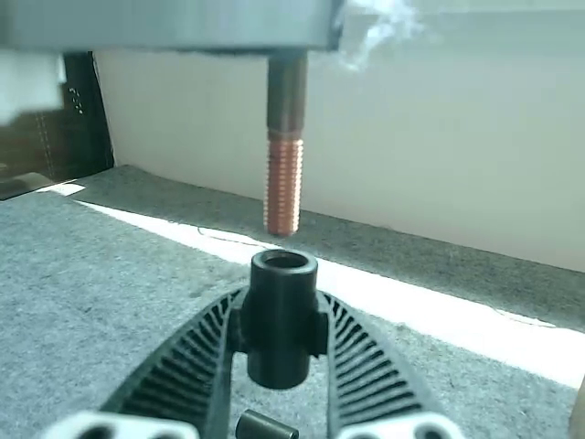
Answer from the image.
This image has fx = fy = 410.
How far is the bolt from me, looking through this camera?
=> 105 mm
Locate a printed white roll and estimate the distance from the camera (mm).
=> can't see any printed white roll
